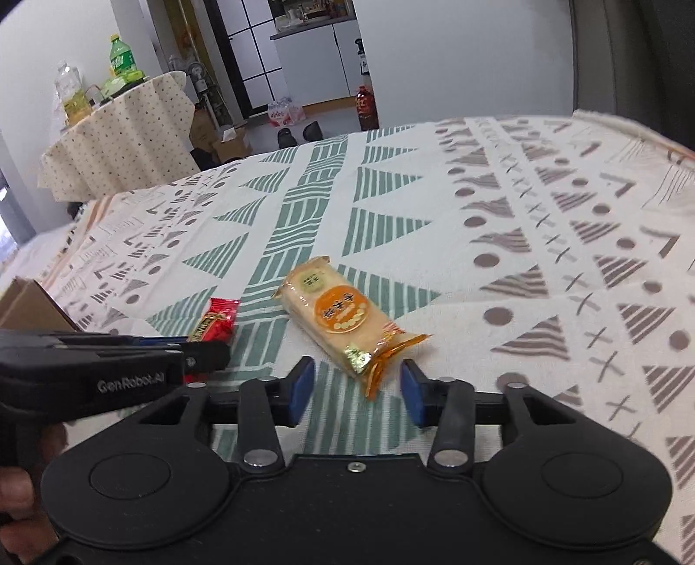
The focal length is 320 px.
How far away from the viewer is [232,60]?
7.996 ft

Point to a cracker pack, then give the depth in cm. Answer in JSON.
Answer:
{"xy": [343, 317], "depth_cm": 17.3}

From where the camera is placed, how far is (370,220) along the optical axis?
0.280 meters

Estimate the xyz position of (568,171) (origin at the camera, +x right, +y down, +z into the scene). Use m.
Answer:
(0.217, -0.118, 0.266)

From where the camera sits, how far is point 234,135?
184.1 cm

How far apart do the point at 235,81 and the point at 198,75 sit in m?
0.418

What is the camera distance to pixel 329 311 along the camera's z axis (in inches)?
6.97

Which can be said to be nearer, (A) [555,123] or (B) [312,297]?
(B) [312,297]

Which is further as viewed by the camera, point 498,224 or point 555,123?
point 555,123

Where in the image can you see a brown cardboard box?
(31, 309)

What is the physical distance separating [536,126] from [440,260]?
30.7 cm

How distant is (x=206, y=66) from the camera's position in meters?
2.385

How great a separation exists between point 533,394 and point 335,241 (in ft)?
0.697

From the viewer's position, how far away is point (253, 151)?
2.018 meters

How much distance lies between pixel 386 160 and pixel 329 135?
168.0 centimetres

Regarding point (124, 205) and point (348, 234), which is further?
point (124, 205)

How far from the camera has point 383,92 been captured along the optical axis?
3.998 feet

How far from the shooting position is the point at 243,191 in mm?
410

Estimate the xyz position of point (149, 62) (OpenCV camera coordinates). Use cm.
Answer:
(-112.6, -120.8, 116.6)
